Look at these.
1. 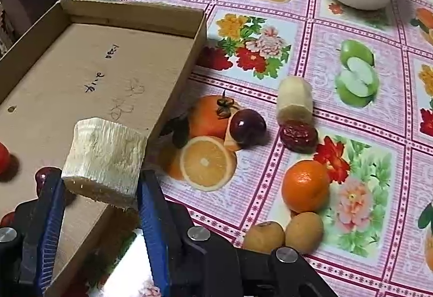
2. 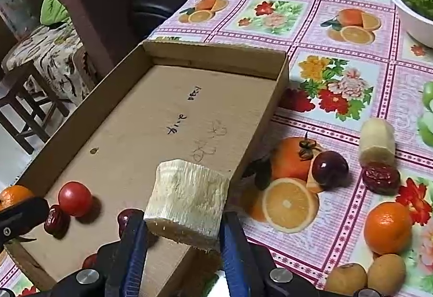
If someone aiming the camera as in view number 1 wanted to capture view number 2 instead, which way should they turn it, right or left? left
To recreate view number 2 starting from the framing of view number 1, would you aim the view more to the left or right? left
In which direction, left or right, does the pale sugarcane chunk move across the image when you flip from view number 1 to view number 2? right
